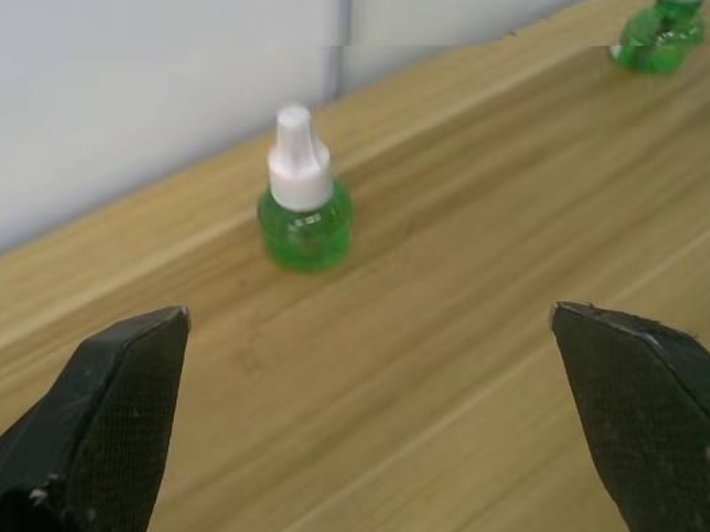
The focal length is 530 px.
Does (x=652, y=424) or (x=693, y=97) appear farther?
(x=693, y=97)

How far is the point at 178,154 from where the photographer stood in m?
0.289

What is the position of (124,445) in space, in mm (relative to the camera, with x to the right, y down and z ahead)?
(-30, 24, 68)

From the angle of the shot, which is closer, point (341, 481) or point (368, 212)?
point (341, 481)

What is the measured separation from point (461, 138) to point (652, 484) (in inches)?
9.64

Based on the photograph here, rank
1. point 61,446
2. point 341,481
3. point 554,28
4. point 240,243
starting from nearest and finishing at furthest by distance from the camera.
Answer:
1. point 61,446
2. point 341,481
3. point 240,243
4. point 554,28

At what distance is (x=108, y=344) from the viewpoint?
0.249ft

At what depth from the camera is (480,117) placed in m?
0.306

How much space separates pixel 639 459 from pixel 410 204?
20.0 cm

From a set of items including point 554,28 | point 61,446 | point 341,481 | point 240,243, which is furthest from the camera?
point 554,28

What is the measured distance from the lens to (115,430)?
0.066m

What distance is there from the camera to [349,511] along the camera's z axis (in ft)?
0.602

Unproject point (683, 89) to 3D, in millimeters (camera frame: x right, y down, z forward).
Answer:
(188, -101, 314)

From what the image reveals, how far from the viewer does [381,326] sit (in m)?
0.227

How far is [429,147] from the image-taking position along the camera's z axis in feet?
0.958

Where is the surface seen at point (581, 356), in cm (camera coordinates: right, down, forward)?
(3.9, 1.6, 9.5)

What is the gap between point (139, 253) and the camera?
0.260 metres

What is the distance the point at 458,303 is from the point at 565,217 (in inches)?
2.86

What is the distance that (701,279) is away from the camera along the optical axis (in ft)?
0.767

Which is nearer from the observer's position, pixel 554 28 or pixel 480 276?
pixel 480 276

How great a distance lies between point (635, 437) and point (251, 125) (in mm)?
271

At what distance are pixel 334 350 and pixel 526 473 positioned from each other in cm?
8.5

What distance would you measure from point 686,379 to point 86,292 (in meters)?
0.246
